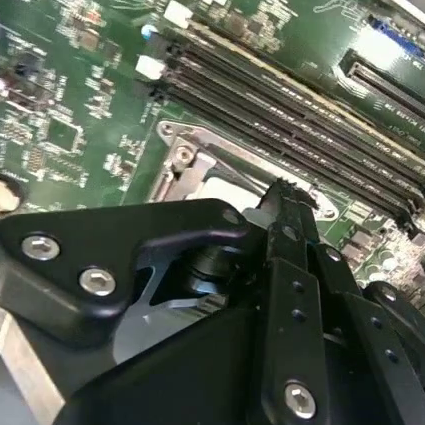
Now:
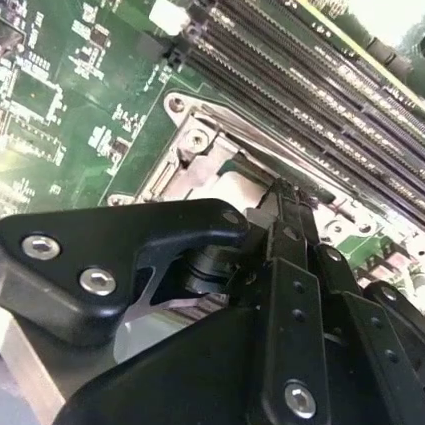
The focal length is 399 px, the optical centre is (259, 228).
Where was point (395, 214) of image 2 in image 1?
[352, 199]
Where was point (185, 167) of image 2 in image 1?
[178, 178]
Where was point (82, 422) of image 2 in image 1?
on the gripper
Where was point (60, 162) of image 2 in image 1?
[84, 185]
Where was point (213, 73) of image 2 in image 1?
[190, 103]
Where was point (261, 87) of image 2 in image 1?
[227, 110]
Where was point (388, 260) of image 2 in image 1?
[353, 239]
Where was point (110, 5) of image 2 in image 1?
[111, 64]
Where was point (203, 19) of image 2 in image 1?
[175, 66]
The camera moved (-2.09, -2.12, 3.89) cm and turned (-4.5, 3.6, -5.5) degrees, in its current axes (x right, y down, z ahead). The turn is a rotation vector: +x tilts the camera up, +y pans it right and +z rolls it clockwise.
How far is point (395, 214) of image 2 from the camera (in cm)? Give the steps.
Same point in image 1: (352, 199)
Lens distortion: small
Corrected for the turn = (352, 199) rotated by (4.5, -3.6, 5.5) degrees = (330, 176)
Disparity in x = 330 - 395 = -65 px
Pixels from centre = 330 - 259 = 71 px
Depth = (focal length × move right - pixels from centre × move ahead) / disparity = (399 × (-2.09) - 71 × 3.89) / (-65) = (-833.91 - 276.19) / (-65) = -1110.1 / (-65) = 17.1 cm
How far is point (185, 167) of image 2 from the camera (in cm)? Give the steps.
Same point in image 1: (178, 178)
Lens distortion: small
Corrected for the turn = (178, 178) rotated by (4.5, -3.6, 5.5) degrees = (157, 136)
Disparity in y = 136 - 167 = -31 px
Pixels from centre = 136 - 228 = -92 px
Depth = (focal length × move down - pixels from centre × move ahead) / disparity = (399 × (-2.12) - (-92) × 3.89) / (-31) = (-845.88 - (-357.88)) / (-31) = -488 / (-31) = 15.7 cm
